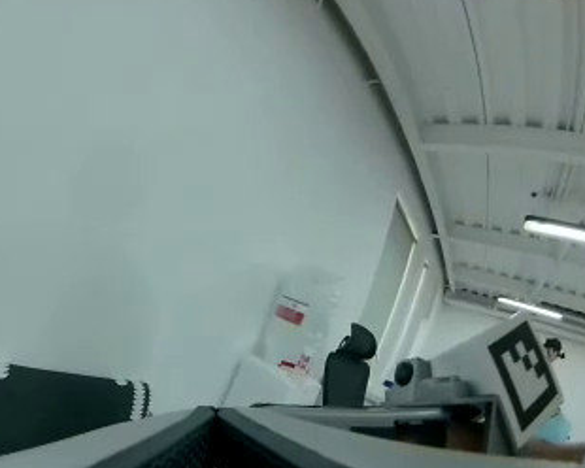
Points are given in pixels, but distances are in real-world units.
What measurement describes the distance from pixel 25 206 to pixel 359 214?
1.91 m

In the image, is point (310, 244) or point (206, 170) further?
point (310, 244)

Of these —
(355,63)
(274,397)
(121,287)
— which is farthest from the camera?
(355,63)

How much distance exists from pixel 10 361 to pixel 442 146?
2.95 m

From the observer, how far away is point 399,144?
263.2 centimetres

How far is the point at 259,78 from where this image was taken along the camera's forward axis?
118.0 cm

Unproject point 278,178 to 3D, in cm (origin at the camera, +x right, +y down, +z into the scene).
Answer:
(-6.1, -25.8, 133.1)

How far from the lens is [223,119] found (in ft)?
3.44

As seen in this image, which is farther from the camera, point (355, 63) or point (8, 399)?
point (355, 63)

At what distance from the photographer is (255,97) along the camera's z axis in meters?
1.17

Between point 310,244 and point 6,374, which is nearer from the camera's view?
point 6,374

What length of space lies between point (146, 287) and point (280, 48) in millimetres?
1225

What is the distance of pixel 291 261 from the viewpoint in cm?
148.0

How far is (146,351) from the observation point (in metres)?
0.85

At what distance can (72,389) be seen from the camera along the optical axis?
600 mm

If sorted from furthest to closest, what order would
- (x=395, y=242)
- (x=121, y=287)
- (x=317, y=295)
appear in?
(x=395, y=242), (x=317, y=295), (x=121, y=287)

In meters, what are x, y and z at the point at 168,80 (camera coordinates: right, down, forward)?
(-0.384, -0.532, 0.849)

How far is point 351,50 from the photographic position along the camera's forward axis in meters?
1.82

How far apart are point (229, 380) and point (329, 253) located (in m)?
0.95

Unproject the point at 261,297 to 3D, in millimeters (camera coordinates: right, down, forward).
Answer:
(-140, 297, 1319)

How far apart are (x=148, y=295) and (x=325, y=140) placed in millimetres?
1253

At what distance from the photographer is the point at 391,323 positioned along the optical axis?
3.69 metres

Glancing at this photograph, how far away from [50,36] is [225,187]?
77.2 cm
